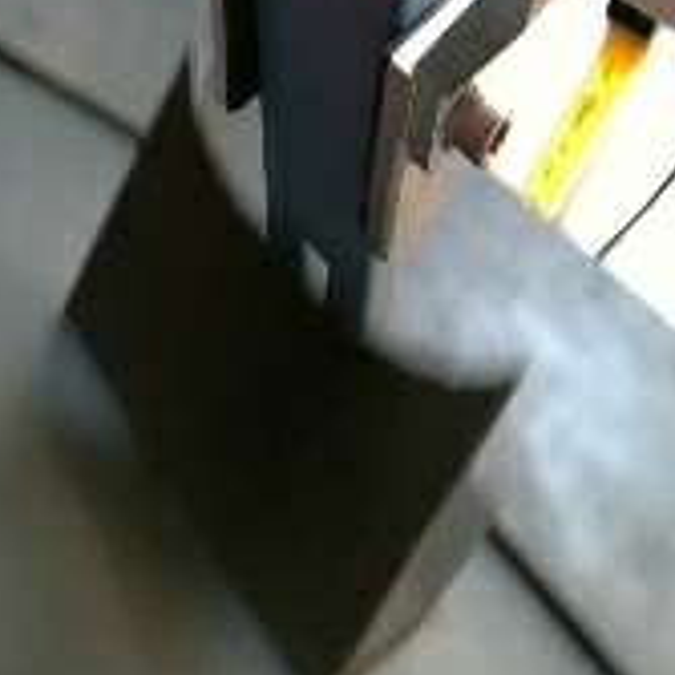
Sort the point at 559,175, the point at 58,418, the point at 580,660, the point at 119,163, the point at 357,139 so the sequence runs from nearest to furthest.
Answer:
the point at 357,139
the point at 58,418
the point at 580,660
the point at 119,163
the point at 559,175

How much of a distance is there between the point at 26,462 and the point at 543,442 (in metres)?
0.316

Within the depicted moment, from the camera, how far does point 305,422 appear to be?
0.520 ft

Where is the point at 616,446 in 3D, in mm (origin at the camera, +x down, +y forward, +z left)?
(47, 394, -164)

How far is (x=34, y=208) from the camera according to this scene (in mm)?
236

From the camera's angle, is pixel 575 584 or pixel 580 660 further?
pixel 575 584

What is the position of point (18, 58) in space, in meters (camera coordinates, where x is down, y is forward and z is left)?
(-0.126, 0.356, 0.192)

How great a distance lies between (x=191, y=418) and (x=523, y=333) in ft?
0.993

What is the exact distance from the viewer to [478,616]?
0.268 meters

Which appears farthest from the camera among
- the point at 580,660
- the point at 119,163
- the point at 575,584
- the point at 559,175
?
the point at 559,175

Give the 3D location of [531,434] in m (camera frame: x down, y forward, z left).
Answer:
(0.042, 0.389, -0.114)

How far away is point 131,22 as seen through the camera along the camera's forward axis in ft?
1.455

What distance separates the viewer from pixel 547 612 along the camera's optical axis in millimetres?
345

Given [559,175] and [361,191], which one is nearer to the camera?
[361,191]

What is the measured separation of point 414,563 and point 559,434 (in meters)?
0.269

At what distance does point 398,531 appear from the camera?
14.7 centimetres

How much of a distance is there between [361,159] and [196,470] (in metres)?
0.080

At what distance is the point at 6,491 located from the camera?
0.408ft

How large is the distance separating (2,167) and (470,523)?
207 mm

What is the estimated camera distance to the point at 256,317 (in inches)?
6.55

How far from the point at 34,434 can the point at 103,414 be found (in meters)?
0.028

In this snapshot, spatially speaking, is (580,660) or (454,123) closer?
(454,123)

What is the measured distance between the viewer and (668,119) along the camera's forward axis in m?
0.596
